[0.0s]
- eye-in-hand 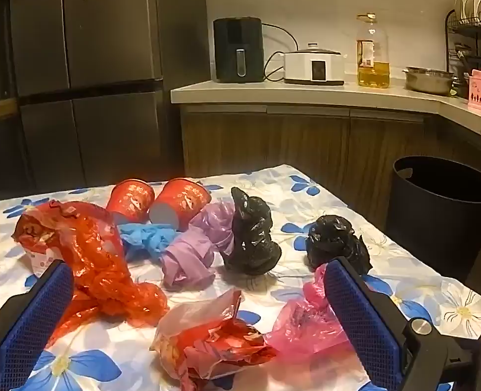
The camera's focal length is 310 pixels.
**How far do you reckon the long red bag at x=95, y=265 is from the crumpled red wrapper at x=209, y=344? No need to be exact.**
It comes to 141 mm.

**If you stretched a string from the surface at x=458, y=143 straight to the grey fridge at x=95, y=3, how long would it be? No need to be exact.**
About 1277 mm, straight-line.

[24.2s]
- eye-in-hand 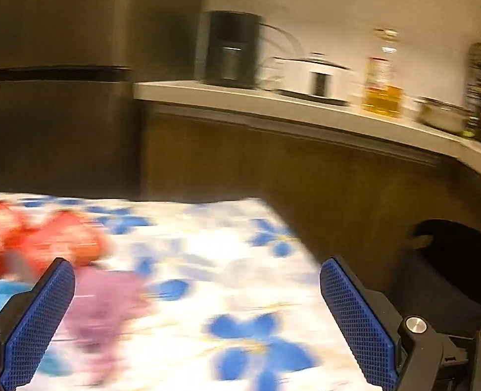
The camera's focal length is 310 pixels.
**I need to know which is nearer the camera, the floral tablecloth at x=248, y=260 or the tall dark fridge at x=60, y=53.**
The floral tablecloth, I think.

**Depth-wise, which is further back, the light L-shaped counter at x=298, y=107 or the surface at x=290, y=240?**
The light L-shaped counter at x=298, y=107 is the more distant one.

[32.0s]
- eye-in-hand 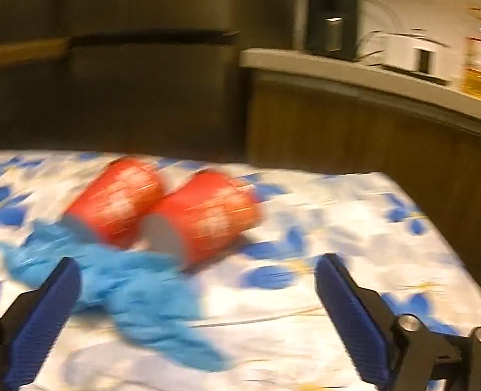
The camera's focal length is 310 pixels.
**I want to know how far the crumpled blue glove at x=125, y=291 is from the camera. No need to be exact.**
Approximately 169 mm.

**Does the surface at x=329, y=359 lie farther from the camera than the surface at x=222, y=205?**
no

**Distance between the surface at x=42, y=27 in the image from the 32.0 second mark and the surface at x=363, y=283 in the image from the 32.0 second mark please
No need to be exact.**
Best guess: 1360 mm.

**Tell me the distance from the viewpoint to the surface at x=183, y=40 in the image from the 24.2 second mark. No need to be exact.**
Somewhere near 1080 mm.

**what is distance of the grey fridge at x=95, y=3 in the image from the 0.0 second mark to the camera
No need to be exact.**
Estimated at 802 mm.

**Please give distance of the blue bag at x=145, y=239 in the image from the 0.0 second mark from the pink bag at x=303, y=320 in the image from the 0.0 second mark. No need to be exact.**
About 211 mm, straight-line.

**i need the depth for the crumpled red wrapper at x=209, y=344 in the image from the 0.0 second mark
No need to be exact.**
It's about 195 mm away.

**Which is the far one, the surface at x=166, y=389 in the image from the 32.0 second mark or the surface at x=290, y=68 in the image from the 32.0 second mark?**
Looks like the surface at x=290, y=68 in the image from the 32.0 second mark.

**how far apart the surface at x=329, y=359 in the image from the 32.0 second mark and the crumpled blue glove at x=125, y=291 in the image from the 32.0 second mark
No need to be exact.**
They're about 137 mm apart.

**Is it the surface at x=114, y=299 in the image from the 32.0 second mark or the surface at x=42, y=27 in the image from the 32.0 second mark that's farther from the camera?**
The farther one is the surface at x=42, y=27 in the image from the 32.0 second mark.

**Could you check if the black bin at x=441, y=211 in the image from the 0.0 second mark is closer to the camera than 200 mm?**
no

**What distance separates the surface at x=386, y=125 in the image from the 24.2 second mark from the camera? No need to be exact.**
It's roughly 744 mm from the lens.

